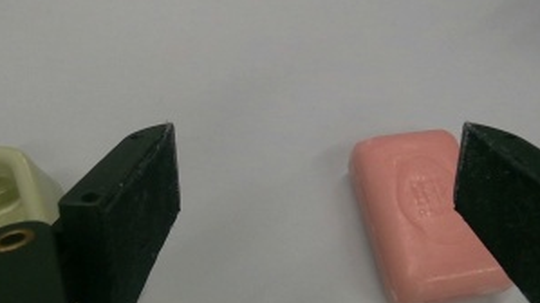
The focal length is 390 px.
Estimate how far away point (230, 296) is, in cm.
17.0
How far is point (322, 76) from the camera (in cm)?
25.1
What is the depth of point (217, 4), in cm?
29.7
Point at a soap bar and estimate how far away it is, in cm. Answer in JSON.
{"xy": [427, 215], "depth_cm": 16.5}
